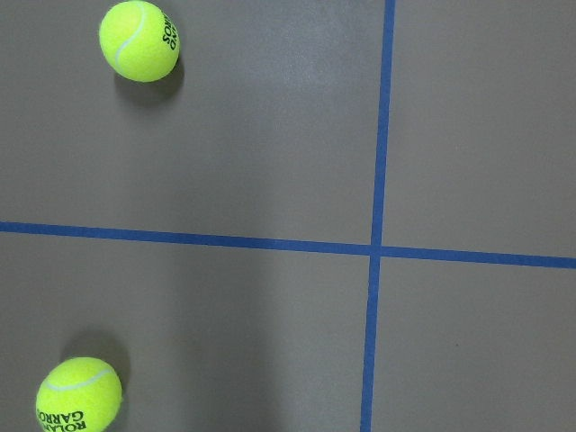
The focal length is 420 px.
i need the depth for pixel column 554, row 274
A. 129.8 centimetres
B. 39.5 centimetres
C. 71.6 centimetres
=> B
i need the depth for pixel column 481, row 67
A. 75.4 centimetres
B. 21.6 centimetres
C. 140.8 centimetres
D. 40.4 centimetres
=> D
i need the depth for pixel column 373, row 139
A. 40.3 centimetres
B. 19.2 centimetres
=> A
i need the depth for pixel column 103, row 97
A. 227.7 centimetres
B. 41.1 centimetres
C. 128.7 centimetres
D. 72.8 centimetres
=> B
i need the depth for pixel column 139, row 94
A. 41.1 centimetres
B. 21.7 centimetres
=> A
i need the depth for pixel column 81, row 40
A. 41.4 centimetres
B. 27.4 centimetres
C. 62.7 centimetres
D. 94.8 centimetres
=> A
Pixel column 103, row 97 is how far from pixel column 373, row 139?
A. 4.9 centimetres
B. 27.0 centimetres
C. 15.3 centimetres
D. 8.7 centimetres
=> B
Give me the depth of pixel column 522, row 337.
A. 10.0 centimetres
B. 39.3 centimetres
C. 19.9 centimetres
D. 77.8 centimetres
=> B
